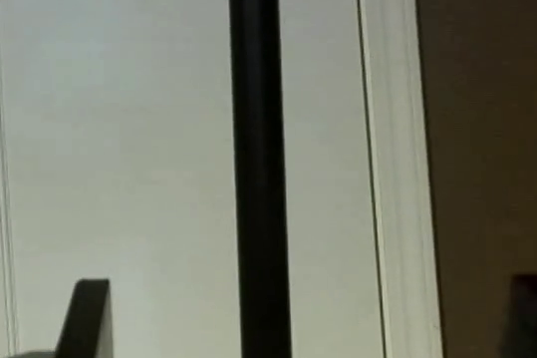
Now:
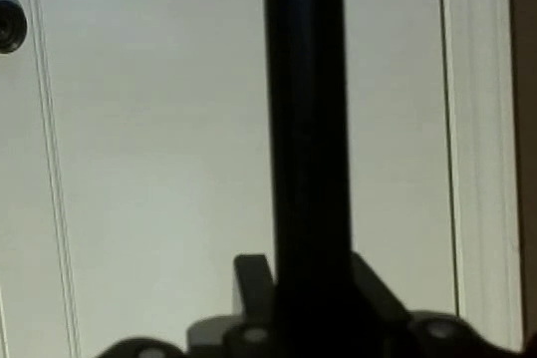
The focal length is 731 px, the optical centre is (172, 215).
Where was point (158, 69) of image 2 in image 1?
[112, 159]
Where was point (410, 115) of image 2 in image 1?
[341, 206]
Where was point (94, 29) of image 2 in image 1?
[52, 121]
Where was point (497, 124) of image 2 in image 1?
[417, 216]
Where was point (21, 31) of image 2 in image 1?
out of view
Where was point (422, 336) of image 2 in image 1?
on the gripper
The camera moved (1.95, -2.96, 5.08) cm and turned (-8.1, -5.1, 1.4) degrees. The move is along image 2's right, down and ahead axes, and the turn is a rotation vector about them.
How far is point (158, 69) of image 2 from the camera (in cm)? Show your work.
Match in image 1: (112, 159)
Lens distortion: small
Without the rotation = (112, 159) rotated by (8.1, 5.1, -1.4) degrees = (174, 54)
Disparity in x = 174 - 158 = 16 px
Pixels from centre = 174 - 172 = 2 px
Depth = (focal length · move right - pixels from centre · move ahead) / disparity = (731 · 1.95 - 2 · 5.08) / 16 = (1425.45 - 10.16) / 16 = 1415.29 / 16 = 88.5 cm
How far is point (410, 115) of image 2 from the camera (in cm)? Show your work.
Match in image 1: (341, 206)
Lens distortion: small
Without the rotation = (341, 206) rotated by (8.1, 5.1, -1.4) degrees = (412, 95)
Disparity in y = 95 - 115 = -20 px
Pixels from centre = 95 - 215 = -120 px
Depth = (focal length · move down - pixels from centre · move ahead) / disparity = (731 · (-2.96) - (-120) · 5.08) / (-20) = (-2163.76 - (-609.6)) / (-20) = -1554.16 / (-20) = 77.7 cm
